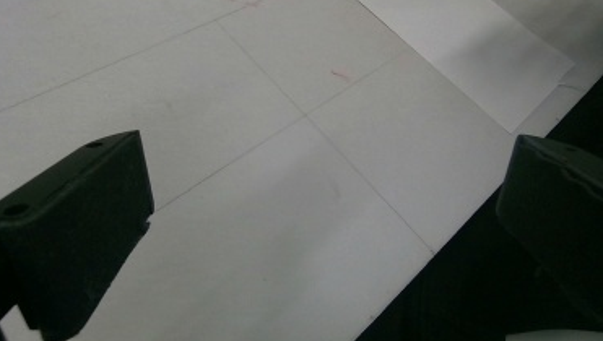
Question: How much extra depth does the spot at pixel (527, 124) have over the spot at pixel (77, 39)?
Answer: 0.038m

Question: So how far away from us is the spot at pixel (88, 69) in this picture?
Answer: 0.198m

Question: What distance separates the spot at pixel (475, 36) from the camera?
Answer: 0.273m

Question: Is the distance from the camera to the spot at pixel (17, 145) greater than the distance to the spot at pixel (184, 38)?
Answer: no

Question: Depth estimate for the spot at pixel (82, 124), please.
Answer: 0.182m

